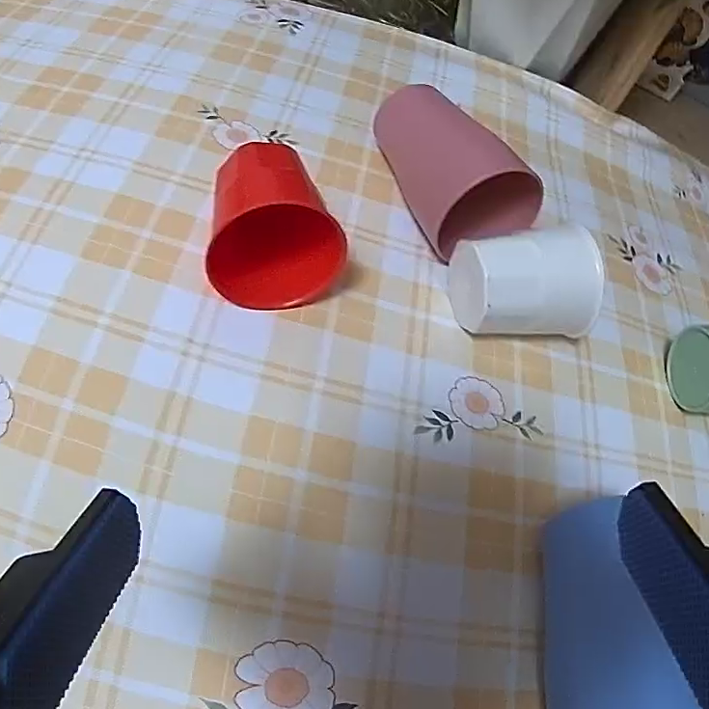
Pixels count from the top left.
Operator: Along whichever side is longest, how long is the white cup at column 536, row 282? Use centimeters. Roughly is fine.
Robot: The true length of the white cup at column 536, row 282, not its pixel size, is 8 centimetres.
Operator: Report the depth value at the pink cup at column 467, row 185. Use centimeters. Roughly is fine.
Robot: The depth of the pink cup at column 467, row 185 is 30 centimetres.
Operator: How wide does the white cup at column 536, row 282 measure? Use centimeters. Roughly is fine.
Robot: The white cup at column 536, row 282 is approximately 5 centimetres in width.
